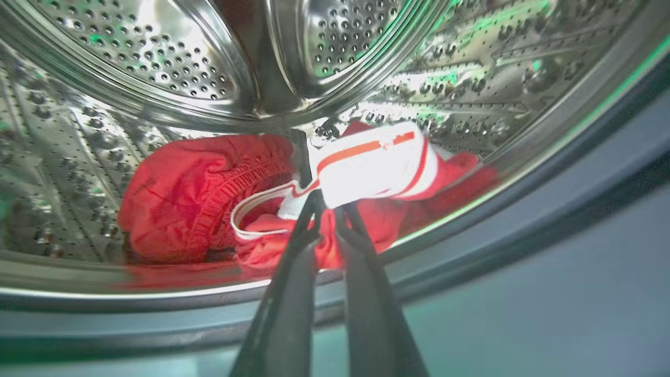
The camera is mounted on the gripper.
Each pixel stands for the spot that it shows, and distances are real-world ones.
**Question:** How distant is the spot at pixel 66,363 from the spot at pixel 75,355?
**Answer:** Estimated: 0.005 m.

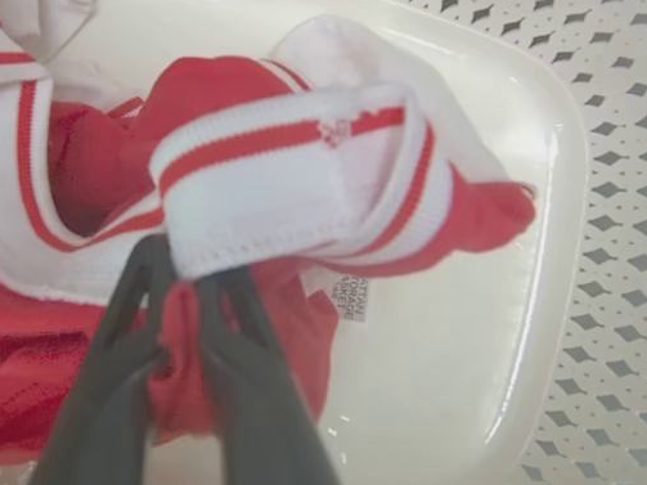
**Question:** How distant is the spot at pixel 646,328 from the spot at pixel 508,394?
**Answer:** Estimated: 0.060 m.

